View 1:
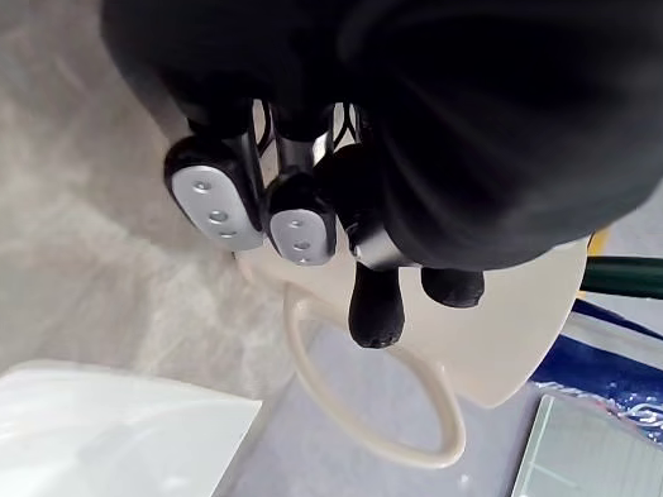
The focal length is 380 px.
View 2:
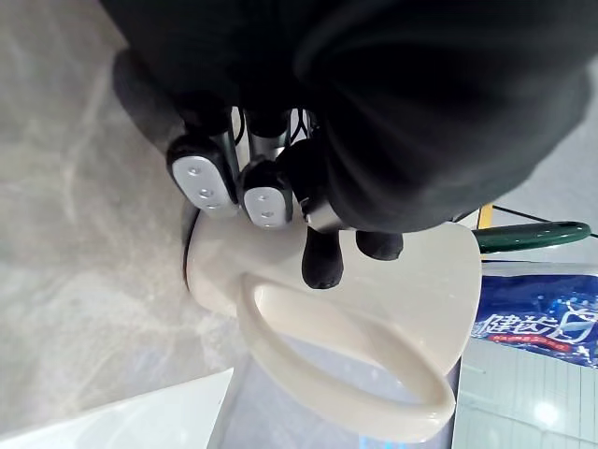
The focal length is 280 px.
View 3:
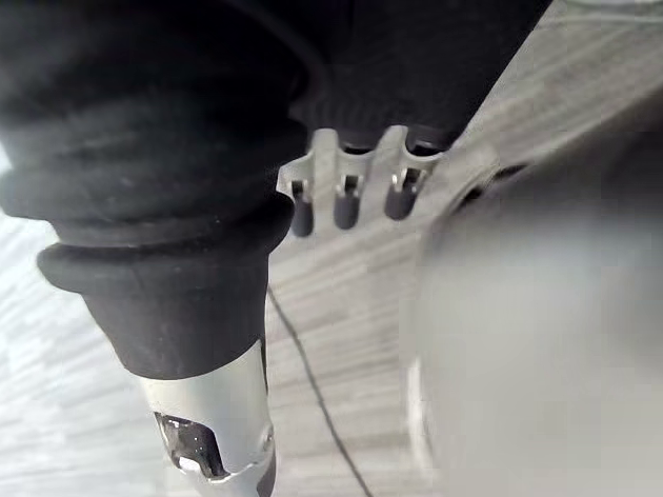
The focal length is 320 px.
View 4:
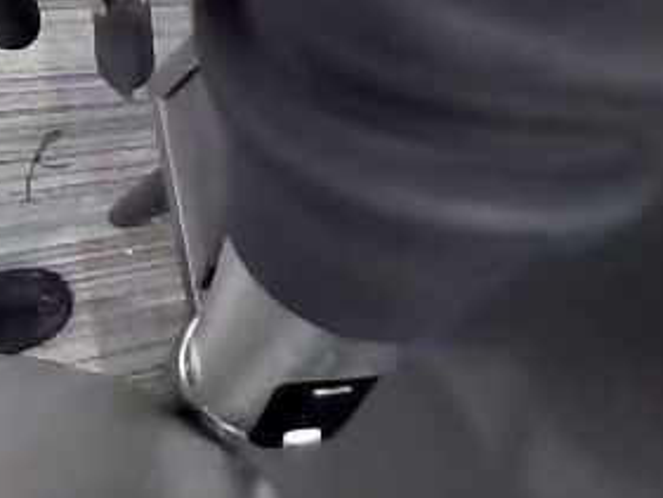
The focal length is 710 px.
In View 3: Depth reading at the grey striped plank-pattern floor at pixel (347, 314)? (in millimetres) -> Maybe 683 mm.
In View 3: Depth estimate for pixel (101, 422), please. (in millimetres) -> About 1009 mm.
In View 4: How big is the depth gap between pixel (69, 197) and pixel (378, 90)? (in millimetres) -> 502 mm.
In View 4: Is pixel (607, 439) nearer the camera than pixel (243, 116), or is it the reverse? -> Should be pixel (243, 116).
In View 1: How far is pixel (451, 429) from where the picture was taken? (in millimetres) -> Maybe 156 mm.
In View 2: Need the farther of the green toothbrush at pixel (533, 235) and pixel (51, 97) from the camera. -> The farther one is the green toothbrush at pixel (533, 235).
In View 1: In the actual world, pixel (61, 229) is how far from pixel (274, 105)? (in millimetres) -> 65 mm
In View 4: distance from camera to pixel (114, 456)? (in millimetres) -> Depth: 128 mm.
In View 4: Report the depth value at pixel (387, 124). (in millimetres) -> Estimated at 72 mm.
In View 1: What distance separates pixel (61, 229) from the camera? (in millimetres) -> Around 105 mm.
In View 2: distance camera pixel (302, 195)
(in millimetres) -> The depth is 96 mm.
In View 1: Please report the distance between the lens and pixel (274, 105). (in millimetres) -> It's roughly 90 mm from the lens.
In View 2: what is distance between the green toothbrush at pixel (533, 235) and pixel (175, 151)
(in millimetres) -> Around 222 mm.
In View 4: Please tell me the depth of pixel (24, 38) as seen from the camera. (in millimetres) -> About 184 mm.
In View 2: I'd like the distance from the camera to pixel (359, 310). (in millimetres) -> That's 146 mm.
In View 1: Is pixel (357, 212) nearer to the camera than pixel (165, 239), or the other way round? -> Pixel (357, 212) is in front.
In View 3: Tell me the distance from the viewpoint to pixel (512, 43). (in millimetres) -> 65 mm, roughly.
